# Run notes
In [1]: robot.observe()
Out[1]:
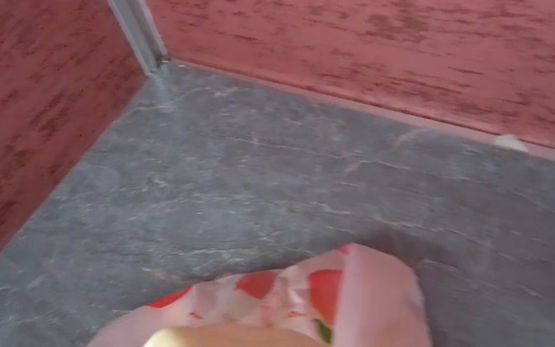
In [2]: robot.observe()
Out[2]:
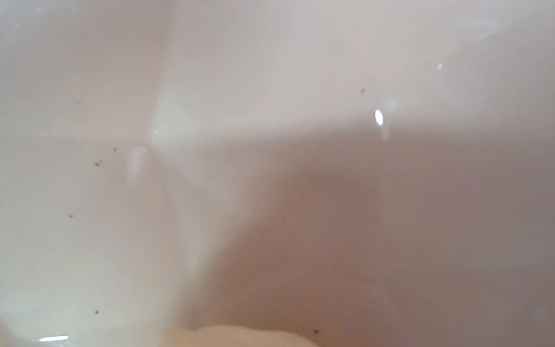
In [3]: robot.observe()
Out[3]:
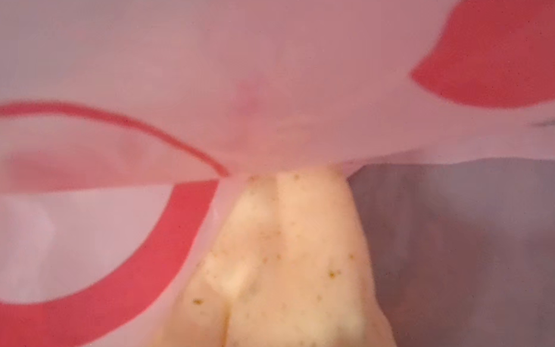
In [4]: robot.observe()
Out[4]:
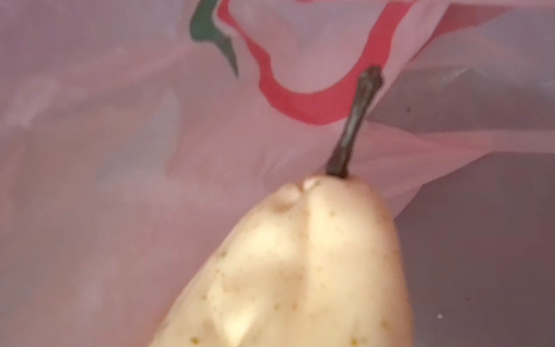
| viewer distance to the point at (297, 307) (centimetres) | 6.9 |
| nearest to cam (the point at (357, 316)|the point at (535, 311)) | point at (357, 316) |
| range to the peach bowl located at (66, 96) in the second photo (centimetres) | 9.7 |
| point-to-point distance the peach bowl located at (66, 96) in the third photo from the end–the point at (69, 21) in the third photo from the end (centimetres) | 1.7 |
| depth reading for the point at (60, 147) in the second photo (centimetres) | 10.2 |
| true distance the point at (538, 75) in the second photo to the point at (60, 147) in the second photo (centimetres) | 11.1 |
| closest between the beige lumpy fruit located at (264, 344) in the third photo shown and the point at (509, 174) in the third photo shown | beige lumpy fruit located at (264, 344) in the third photo shown |
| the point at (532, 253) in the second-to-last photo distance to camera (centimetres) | 11.2 |
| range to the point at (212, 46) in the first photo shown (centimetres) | 66.4 |
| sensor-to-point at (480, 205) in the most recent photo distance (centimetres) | 20.1 |
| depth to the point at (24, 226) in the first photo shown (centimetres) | 54.1 |
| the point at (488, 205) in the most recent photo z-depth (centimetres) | 19.9 |
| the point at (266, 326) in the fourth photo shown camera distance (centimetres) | 6.8 |
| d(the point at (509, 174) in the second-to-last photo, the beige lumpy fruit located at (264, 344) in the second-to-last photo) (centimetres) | 8.3 |
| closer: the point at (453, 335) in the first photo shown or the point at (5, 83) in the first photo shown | point at (453, 335) in the first photo shown |
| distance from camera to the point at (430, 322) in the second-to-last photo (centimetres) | 11.5 |
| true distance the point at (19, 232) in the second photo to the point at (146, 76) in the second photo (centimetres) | 5.3 |
